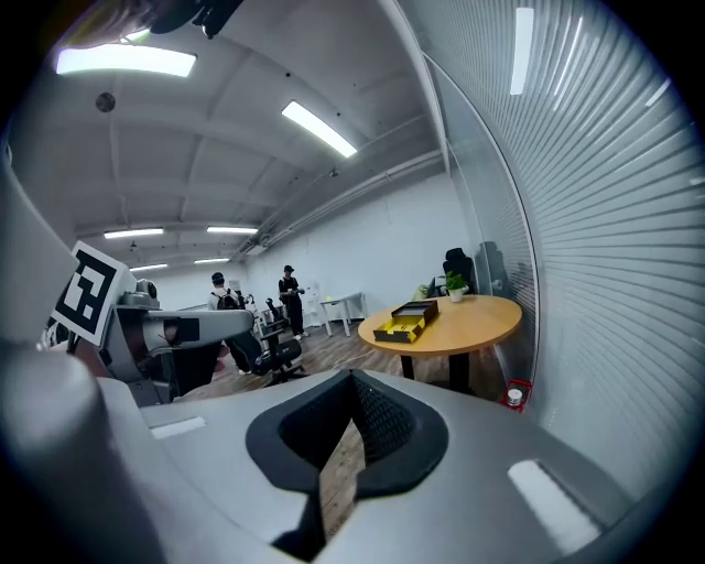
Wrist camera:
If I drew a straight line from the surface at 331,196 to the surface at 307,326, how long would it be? ~355 centimetres
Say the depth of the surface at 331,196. ~375 centimetres
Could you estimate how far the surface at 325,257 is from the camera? ~433 centimetres
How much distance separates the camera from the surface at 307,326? ~463 centimetres
